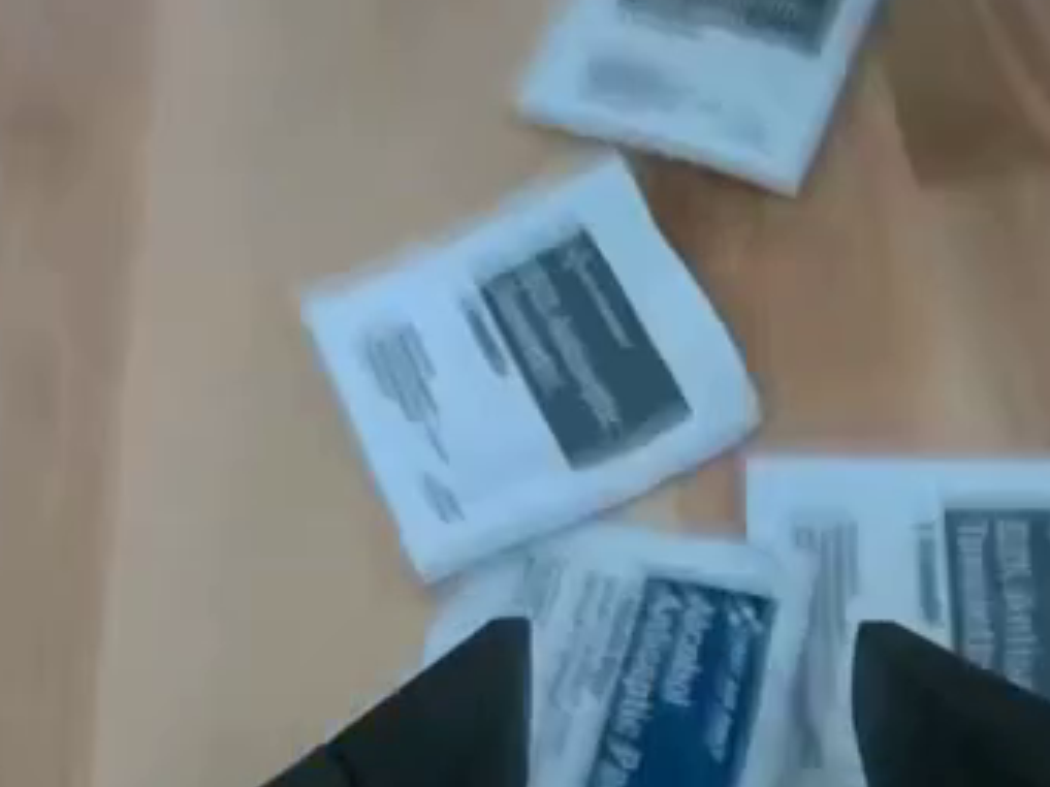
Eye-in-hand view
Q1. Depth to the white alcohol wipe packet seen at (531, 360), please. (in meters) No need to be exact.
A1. It's 0.15 m away.

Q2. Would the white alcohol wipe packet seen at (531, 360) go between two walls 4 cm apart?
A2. nope

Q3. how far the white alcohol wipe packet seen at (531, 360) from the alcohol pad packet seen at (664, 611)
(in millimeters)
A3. That's roughly 44 mm.

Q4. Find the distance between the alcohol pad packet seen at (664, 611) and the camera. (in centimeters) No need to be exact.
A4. Maybe 14 cm.

